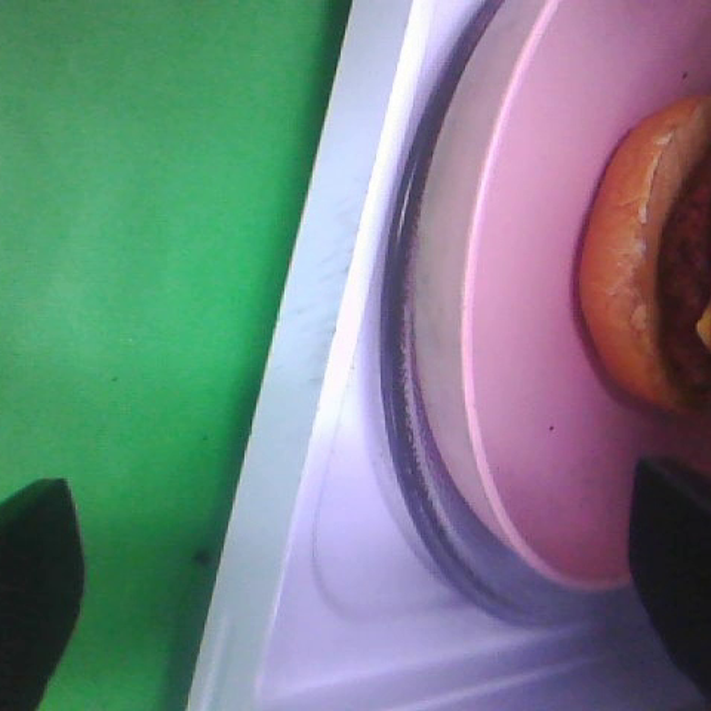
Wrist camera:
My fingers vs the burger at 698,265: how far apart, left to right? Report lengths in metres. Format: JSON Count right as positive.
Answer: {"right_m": 0.097}
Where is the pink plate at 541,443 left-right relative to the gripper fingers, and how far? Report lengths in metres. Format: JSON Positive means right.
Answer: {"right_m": 0.064}
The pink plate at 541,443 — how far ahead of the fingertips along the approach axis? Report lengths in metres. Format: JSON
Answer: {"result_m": 0.103}
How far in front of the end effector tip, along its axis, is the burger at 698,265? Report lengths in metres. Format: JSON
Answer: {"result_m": 0.092}
